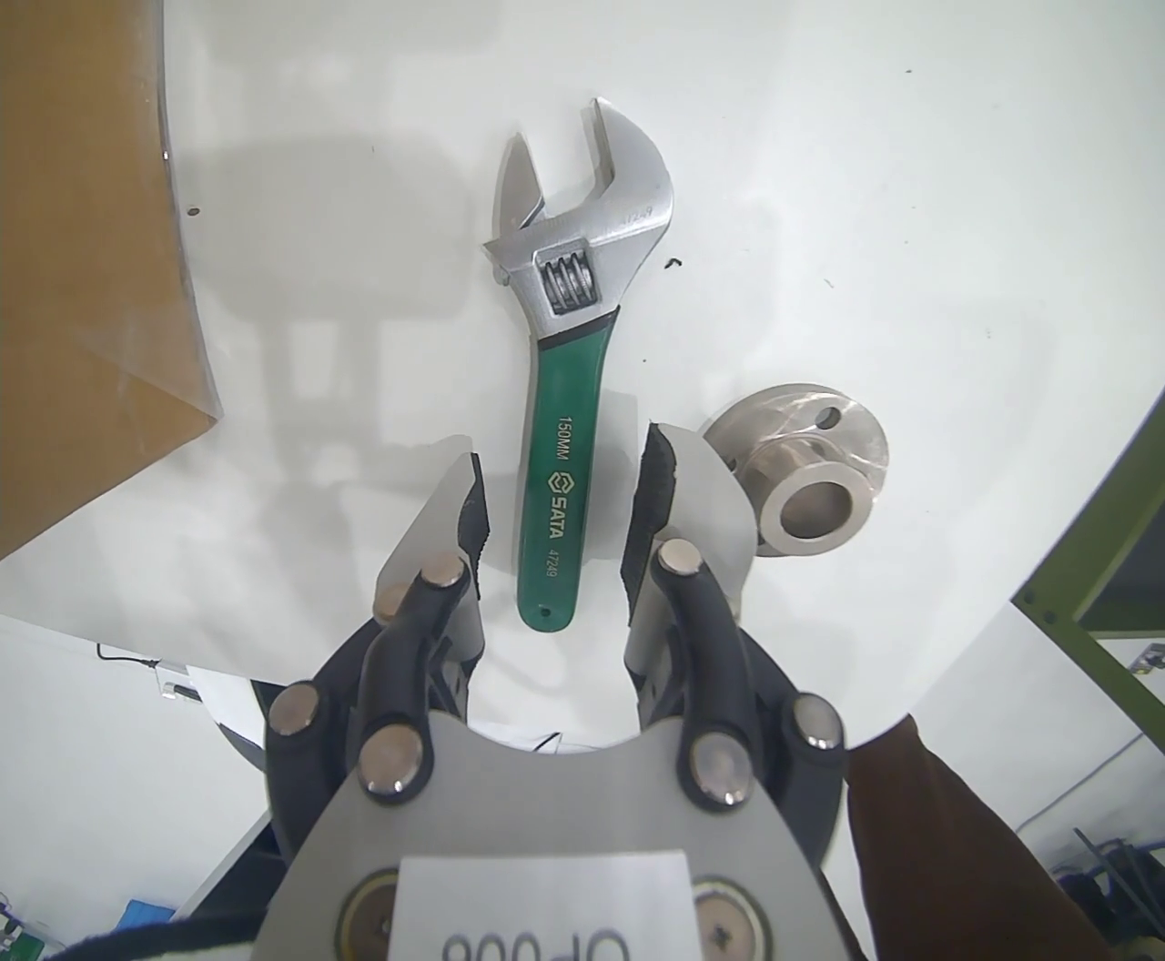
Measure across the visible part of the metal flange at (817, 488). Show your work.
True size ≈ 4.7 cm
Edge pixels: (772, 388), (843, 543)
Size in the image = √((843 − 772)² + (543 − 388)²) = 170 px
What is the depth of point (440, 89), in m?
0.094
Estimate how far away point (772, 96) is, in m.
0.090
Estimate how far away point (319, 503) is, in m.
0.150
